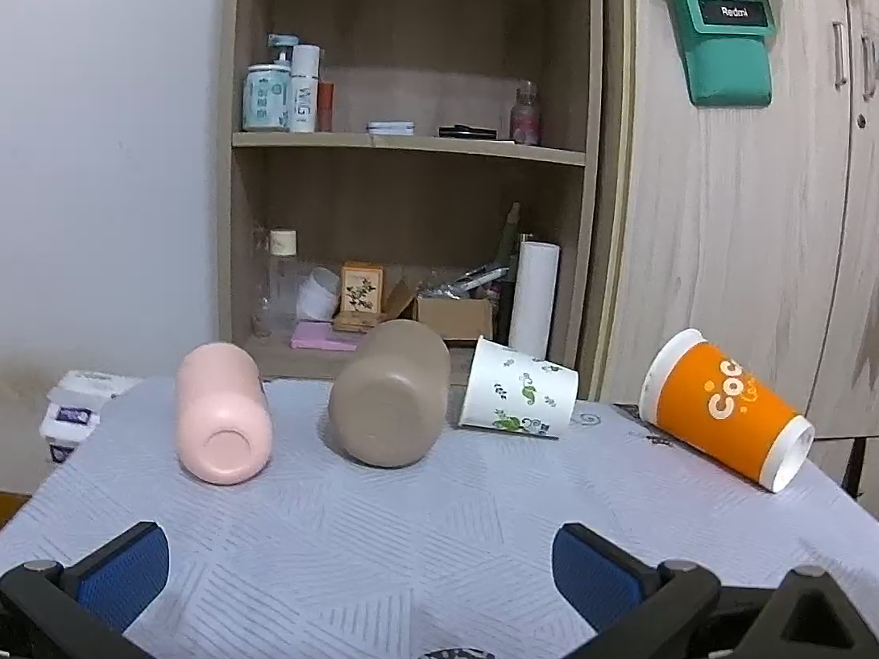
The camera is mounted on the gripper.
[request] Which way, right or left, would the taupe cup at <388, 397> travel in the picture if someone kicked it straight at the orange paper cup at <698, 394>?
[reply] right
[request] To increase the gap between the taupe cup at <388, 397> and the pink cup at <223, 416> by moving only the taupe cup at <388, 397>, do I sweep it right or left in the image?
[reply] right
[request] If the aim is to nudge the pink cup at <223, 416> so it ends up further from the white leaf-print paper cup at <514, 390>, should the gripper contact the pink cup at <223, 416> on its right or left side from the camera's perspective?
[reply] right
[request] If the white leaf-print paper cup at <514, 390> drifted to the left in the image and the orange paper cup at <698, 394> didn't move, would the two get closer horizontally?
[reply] no
